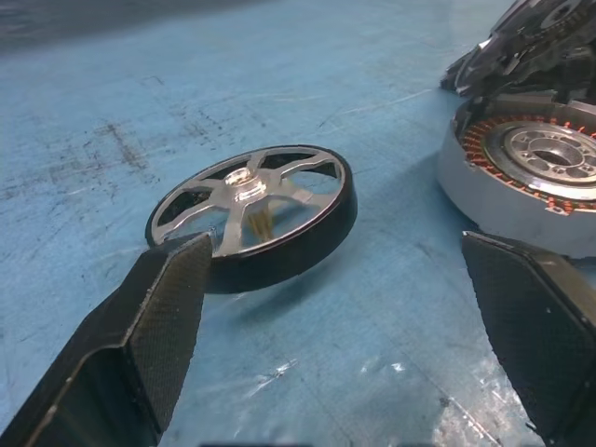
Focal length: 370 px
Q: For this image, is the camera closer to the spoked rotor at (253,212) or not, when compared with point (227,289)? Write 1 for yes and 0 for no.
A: 0
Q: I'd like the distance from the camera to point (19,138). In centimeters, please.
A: That's 23.0 cm.
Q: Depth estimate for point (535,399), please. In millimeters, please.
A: Approximately 71 mm.
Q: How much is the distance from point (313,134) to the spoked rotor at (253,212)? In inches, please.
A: About 4.1 in.
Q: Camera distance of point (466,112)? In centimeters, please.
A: Somewhere near 18.5 cm.
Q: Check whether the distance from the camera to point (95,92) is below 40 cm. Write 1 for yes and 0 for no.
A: 1
